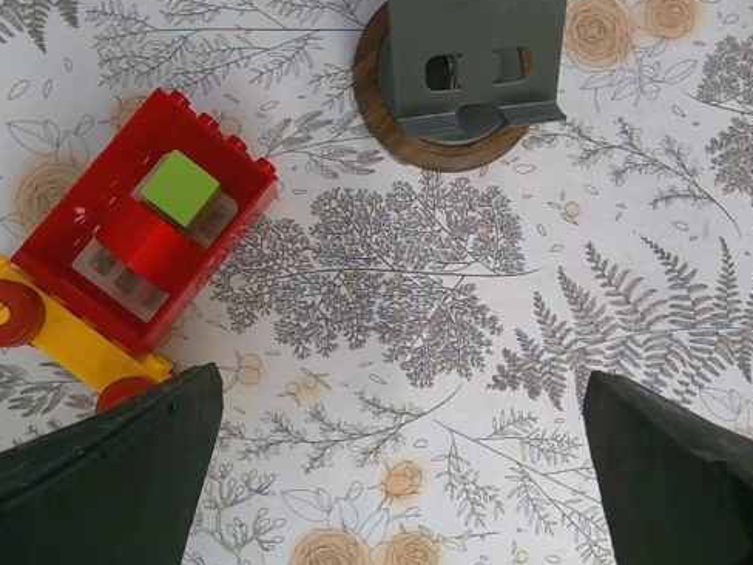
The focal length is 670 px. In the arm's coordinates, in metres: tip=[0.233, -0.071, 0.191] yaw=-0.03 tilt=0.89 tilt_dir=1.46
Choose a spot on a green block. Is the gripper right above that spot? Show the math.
Green block: pixel (179, 186)
Where the gripper would land: (367, 347)
Error right in the picture ≈ -0.084 m
Error up in the picture ≈ 0.073 m
Picture right, in the arm's axes = (cos(yaw), sin(yaw)) = (cos(-0.03), sin(-0.03)) = (1.000, -0.030)
Picture up, in the arm's axes = (-sin(yaw), cos(yaw)) = (0.030, 1.000)
Move = error right × picture right + error up × picture up = -0.084 × (1.000, -0.030) + 0.073 × (0.030, 1.000) = (-0.082, 0.076) m
Target = tip + move = (0.233, -0.071) + (-0.082, 0.076) = (0.151, 0.005) m
Distance to move = √((-0.082)² + 0.076²) = 0.112 m
Lined up (within 0.02 m)? 0.112 ≥ 0.02, so no
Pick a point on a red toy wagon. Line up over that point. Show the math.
Red toy wagon: pixel (138, 229)
Where the gripper would land: (367, 347)
Error right in the picture ≈ -0.104 m
Error up in the picture ≈ 0.054 m
Picture right, in the arm's axes = (cos(yaw), sin(yaw)) = (cos(-0.03), sin(-0.03)) = (1.000, -0.030)
Picture up, in the arm's axes = (-sin(yaw), cos(yaw)) = (0.030, 1.000)
Move = error right × picture right + error up × picture up = -0.104 × (1.000, -0.030) + 0.054 × (0.030, 1.000) = (-0.102, 0.057) m
Target = tip + move = (0.233, -0.071) + (-0.102, 0.057) = (0.131, -0.014) m
Distance to move = √((-0.102)² + 0.057²) = 0.117 m
Lined up before moving (within 0.02 m)? 0.117 ≥ 0.02, so no
